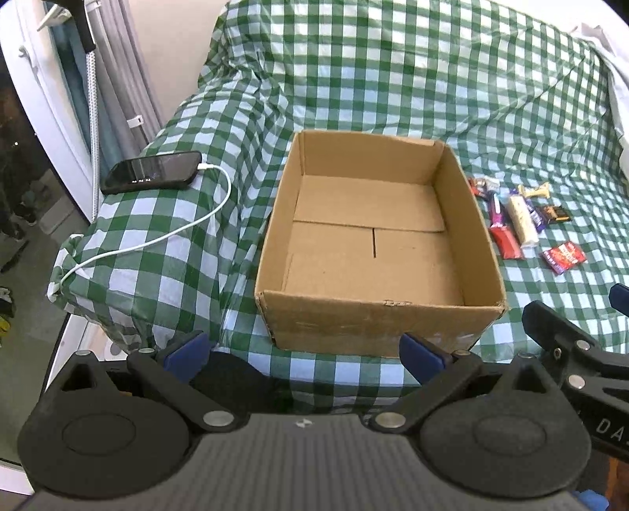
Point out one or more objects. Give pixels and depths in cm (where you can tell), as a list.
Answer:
- pale rice bar (523, 220): 44.7 cm
- red packet (507, 243): 44.3 cm
- red-and-purple wrapper (564, 258)
- white cable (165, 236)
- black phone (151, 172): 36.1 cm

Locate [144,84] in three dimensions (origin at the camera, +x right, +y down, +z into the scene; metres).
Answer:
(-0.557, -0.615, 0.756)

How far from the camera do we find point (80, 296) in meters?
0.258

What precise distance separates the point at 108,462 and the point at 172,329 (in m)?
0.283

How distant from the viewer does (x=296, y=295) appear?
277mm

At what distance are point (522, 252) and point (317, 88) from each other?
0.586 m

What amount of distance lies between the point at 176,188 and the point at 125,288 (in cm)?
15.6

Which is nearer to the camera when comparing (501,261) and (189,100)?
(501,261)

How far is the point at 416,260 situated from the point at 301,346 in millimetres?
211

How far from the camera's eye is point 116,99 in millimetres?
591

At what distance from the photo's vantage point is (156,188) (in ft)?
1.150

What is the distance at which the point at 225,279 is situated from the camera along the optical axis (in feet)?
1.386

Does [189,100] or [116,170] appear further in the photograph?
[189,100]

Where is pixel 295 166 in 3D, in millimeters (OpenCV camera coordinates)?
(-19, -162, 473)

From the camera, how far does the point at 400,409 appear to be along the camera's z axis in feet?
0.205

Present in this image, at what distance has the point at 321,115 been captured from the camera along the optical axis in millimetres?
662

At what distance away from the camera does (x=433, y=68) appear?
1.793 ft

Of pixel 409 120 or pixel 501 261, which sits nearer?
pixel 501 261
